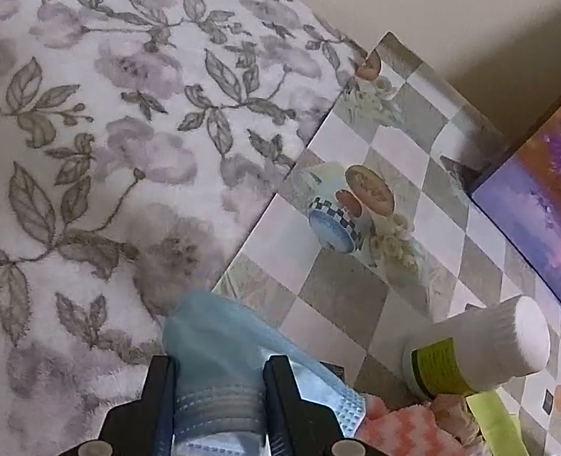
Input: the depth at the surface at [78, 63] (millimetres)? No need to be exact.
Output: Around 290 millimeters
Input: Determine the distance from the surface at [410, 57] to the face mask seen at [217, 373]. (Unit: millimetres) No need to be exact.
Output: Around 425 millimeters
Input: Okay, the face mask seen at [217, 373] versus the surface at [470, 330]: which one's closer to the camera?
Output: The face mask seen at [217, 373]
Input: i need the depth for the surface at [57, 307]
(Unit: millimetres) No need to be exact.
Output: Around 210 millimeters
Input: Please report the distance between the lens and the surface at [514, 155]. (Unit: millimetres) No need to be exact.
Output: Around 416 millimeters
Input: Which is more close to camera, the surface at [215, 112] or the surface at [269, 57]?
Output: The surface at [215, 112]
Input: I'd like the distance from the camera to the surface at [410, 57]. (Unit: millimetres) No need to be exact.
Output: Around 436 millimeters
